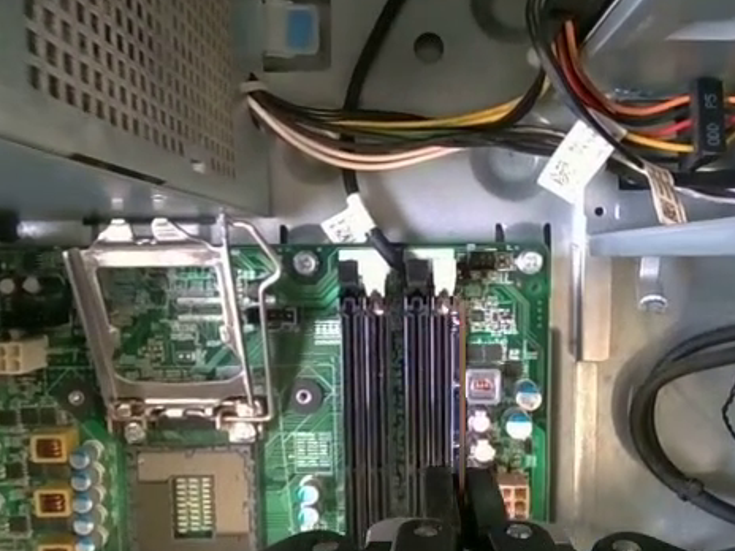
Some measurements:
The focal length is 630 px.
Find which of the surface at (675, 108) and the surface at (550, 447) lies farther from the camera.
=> I'd go with the surface at (550, 447).
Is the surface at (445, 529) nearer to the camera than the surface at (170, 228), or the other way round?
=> the surface at (445, 529)
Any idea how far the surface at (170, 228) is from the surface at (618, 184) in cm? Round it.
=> Somewhere around 14 cm.
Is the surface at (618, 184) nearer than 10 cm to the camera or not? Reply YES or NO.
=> NO.
